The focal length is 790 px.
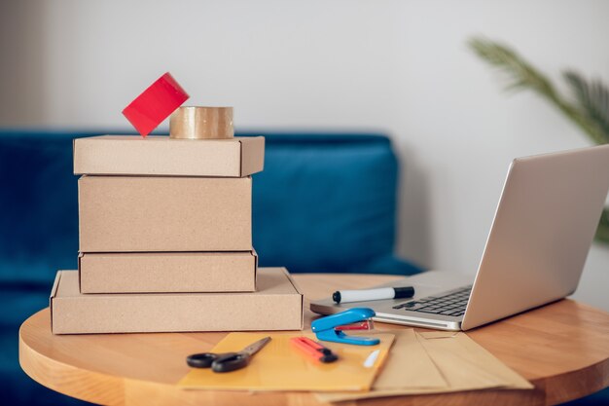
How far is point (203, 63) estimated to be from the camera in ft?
8.52

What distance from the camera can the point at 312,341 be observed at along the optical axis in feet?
3.26

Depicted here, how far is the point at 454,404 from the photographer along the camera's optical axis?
2.74 ft

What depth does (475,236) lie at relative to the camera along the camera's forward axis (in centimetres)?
269

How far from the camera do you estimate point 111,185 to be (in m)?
1.06

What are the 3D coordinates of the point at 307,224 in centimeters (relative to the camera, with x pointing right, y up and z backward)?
(1, -6, -233)

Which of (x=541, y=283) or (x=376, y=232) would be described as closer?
(x=541, y=283)

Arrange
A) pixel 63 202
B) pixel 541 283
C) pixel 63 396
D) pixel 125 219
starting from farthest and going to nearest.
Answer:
pixel 63 202 > pixel 63 396 > pixel 541 283 > pixel 125 219

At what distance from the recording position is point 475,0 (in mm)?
2604

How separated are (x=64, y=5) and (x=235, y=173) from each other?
174 centimetres

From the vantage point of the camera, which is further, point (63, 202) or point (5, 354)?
point (63, 202)

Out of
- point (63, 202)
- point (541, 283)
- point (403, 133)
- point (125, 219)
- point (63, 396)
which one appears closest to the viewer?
point (125, 219)

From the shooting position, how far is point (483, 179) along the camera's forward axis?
2648mm

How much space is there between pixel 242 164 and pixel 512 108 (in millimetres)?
1733

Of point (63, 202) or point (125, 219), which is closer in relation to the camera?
point (125, 219)

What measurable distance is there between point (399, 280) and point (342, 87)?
4.39 ft

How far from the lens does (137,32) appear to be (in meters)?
2.57

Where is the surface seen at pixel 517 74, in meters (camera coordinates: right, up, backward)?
(0.66, 0.40, -2.46)

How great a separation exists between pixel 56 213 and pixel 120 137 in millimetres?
1251

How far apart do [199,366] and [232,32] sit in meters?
1.87

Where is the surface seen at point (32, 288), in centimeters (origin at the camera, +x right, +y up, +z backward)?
(-79, -25, -228)

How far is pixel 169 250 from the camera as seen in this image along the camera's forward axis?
108 cm

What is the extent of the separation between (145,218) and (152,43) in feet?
5.35
